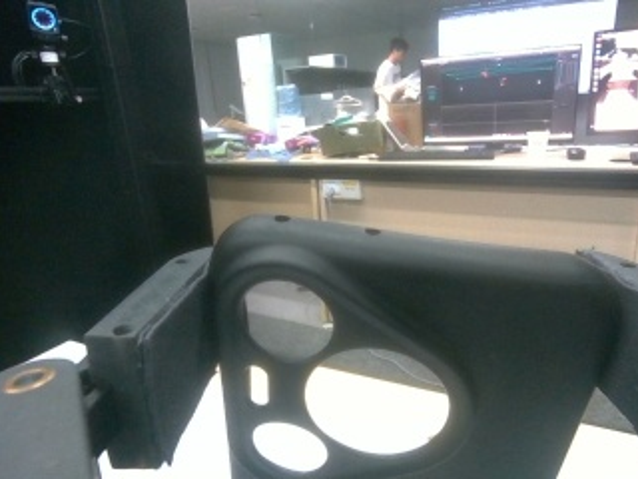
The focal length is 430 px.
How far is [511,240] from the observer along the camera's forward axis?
4.900 feet

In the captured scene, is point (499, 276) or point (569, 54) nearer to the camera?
point (499, 276)

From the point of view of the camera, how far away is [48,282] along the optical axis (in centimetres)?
138.5

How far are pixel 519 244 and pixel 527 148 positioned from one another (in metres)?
0.408

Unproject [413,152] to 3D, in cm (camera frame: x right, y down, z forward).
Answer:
(38.2, -34.8, 171.4)

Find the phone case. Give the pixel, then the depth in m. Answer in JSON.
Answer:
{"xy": [491, 330], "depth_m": 0.079}

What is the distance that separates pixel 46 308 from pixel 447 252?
156.6 centimetres

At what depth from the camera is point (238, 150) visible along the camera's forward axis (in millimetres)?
2046

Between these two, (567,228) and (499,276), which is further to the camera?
(567,228)

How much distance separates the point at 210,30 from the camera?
225.3cm

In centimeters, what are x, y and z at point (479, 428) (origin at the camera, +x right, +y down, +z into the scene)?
(3.3, 3.8, 8.5)

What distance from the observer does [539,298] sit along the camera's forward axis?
0.251 ft

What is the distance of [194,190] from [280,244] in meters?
1.462

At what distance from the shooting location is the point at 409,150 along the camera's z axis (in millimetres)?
1747

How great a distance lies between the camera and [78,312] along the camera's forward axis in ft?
4.815

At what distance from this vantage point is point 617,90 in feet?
4.816

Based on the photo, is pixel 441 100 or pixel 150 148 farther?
pixel 441 100

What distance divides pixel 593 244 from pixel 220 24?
2.023m
